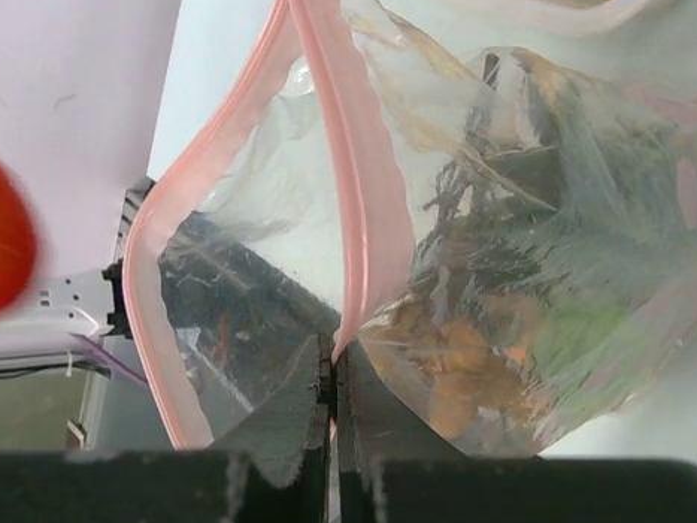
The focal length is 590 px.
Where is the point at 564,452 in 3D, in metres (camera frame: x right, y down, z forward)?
(0.154, 0.136, 0.412)

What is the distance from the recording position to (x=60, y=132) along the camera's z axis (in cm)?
83.5

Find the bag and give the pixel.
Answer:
[529, 244]

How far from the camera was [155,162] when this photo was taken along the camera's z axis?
0.874m

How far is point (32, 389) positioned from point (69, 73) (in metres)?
0.630

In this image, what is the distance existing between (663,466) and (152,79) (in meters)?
0.950

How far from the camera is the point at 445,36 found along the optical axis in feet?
1.616

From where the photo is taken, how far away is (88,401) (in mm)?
1052

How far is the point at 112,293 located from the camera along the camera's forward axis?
2.009 feet

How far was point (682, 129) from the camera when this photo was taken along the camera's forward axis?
356mm

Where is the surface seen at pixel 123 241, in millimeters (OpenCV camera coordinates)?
(-365, -33, 940)

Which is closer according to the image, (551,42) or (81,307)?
(551,42)

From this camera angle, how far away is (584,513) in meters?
0.032

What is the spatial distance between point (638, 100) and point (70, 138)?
760 mm

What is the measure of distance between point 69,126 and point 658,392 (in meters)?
0.813

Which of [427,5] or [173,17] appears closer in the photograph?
[427,5]

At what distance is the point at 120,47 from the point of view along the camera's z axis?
0.835 meters

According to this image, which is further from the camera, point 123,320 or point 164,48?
point 164,48
